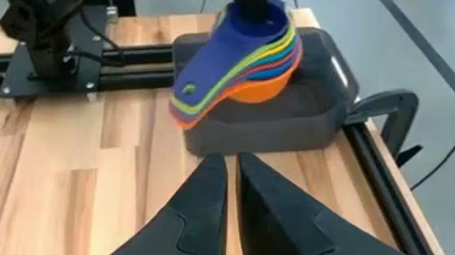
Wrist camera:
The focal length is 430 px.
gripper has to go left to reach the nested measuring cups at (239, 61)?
no
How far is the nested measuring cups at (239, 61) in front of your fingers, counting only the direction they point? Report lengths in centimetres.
24.5 centimetres forward.
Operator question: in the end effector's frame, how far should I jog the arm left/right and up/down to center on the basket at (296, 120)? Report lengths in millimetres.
Move the gripper 101 millimetres right and 131 millimetres down.
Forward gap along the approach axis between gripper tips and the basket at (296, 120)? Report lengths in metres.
Approximately 0.329 metres.
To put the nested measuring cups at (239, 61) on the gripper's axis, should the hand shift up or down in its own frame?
You'd move down.
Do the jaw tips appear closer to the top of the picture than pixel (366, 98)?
No.
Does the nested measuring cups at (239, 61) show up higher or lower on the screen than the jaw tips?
The nested measuring cups at (239, 61) is higher in the picture.
